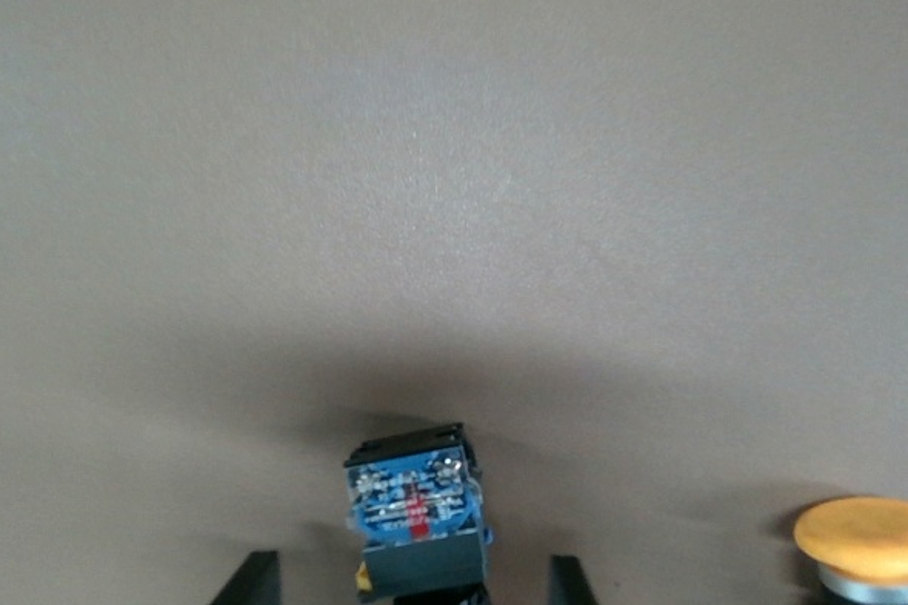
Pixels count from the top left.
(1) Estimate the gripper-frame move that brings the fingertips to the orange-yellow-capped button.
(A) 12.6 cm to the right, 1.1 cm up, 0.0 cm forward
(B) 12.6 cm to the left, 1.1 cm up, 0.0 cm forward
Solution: (A) 12.6 cm to the right, 1.1 cm up, 0.0 cm forward
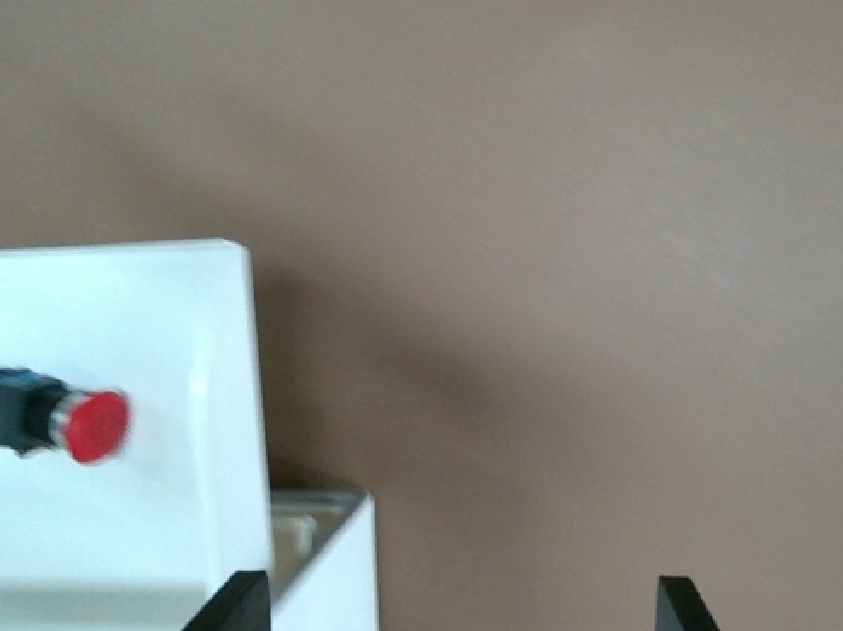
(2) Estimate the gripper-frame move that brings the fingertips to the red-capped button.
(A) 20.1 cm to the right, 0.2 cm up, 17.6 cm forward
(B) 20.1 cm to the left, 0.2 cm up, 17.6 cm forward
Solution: (B) 20.1 cm to the left, 0.2 cm up, 17.6 cm forward
